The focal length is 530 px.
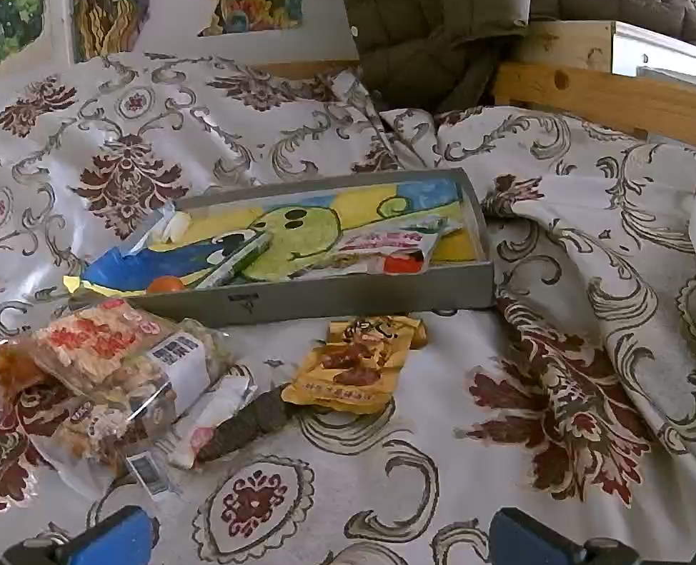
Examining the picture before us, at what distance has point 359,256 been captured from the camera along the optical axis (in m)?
0.420

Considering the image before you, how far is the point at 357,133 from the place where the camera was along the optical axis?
0.779 metres

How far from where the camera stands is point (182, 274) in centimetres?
51.1

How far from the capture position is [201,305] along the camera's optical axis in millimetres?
399

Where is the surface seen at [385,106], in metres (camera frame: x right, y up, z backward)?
(0.069, 0.321, -0.921)

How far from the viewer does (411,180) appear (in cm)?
60.3

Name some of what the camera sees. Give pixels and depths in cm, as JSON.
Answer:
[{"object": "yellow packet", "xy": [357, 365], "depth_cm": 32.4}]

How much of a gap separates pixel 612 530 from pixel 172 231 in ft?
1.812

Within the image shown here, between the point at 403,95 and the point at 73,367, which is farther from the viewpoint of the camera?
the point at 403,95

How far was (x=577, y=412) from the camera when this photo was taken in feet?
0.788

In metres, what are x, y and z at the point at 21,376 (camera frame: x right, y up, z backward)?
(-0.231, -0.057, -0.322)

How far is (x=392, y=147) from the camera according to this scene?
29.98 inches

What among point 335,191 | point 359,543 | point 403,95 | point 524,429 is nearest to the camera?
point 359,543

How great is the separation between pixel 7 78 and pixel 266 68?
62.7cm

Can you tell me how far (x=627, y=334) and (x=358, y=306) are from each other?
0.192m

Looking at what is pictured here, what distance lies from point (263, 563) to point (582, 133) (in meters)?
0.505

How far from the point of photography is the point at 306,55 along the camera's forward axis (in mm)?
1184

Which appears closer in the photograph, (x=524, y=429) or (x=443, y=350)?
(x=524, y=429)
